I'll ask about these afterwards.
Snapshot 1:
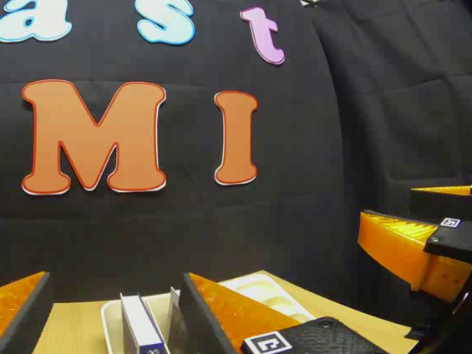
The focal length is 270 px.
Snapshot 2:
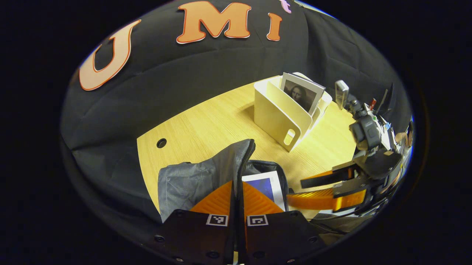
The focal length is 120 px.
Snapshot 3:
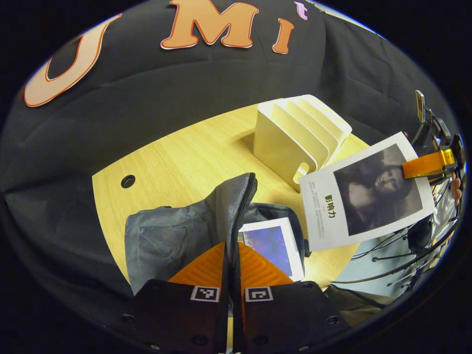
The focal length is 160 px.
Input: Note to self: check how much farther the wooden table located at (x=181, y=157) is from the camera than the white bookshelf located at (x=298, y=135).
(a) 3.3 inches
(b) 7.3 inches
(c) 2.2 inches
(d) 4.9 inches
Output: (a)
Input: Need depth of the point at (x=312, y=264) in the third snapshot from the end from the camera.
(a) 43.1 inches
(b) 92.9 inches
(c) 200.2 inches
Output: (a)
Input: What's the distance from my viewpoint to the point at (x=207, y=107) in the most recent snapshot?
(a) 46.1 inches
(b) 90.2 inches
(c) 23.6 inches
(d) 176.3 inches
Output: (c)
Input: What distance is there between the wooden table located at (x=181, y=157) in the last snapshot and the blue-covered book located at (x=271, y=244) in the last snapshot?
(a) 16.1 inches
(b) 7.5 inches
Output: (a)
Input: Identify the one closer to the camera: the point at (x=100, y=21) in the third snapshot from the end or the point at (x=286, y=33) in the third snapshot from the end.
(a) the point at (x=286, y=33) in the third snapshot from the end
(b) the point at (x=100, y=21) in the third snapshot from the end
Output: (b)
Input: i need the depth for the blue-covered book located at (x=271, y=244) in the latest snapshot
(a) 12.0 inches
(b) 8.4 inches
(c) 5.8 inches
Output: (a)
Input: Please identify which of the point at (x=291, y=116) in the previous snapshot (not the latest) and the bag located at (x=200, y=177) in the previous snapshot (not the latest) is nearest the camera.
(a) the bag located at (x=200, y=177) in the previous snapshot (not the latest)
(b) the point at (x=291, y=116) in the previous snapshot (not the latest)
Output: (a)
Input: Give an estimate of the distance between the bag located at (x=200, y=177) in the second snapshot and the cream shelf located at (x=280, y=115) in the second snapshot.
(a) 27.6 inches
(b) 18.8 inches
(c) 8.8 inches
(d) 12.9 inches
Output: (d)
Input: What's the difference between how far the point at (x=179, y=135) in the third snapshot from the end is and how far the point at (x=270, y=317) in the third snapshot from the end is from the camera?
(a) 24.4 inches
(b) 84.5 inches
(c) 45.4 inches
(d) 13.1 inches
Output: (a)
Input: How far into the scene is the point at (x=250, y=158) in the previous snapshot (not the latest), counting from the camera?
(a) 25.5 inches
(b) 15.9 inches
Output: (b)
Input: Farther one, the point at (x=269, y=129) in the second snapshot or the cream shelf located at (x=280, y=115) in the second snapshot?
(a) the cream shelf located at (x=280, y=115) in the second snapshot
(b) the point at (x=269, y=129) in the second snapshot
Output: (b)
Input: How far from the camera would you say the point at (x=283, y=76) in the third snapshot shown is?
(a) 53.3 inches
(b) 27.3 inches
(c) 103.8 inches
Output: (b)
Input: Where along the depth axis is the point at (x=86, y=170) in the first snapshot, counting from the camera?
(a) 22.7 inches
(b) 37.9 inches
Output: (a)
